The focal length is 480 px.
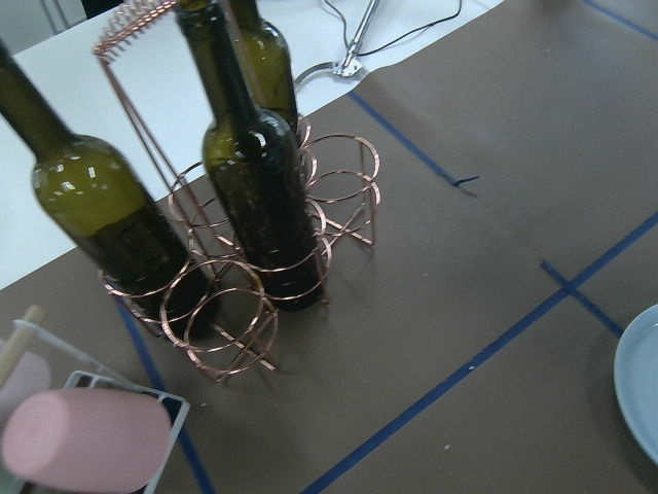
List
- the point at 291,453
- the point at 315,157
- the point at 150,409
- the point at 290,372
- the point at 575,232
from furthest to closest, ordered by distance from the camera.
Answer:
the point at 315,157 > the point at 575,232 > the point at 290,372 > the point at 291,453 > the point at 150,409

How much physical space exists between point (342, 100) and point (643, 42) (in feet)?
1.431

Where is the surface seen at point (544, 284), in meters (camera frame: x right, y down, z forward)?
(0.227, 0.037, 0.505)

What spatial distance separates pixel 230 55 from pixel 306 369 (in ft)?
1.032

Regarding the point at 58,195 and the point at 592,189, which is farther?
the point at 592,189

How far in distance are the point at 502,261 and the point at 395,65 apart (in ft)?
1.169

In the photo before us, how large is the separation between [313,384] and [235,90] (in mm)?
298

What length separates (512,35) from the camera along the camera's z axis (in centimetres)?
71.9

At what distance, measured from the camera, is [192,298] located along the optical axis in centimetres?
47.6

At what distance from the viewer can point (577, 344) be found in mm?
469

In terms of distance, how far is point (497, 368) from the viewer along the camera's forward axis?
18.32 inches

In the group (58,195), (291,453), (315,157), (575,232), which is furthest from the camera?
(315,157)

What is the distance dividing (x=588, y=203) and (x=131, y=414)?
20.49 inches

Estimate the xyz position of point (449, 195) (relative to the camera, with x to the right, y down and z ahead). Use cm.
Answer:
(14.6, -6.6, 58.0)

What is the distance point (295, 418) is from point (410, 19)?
0.702 metres

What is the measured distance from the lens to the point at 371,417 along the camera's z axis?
454mm

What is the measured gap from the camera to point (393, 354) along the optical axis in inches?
19.04

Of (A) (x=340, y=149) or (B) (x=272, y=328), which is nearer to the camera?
(B) (x=272, y=328)

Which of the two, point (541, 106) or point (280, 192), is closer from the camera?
point (280, 192)

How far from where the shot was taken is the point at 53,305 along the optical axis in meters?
0.558

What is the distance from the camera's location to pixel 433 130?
0.637 meters

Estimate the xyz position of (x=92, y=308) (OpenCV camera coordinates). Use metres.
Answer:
(-0.273, 0.067, 0.550)

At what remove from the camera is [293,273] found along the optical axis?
0.447m
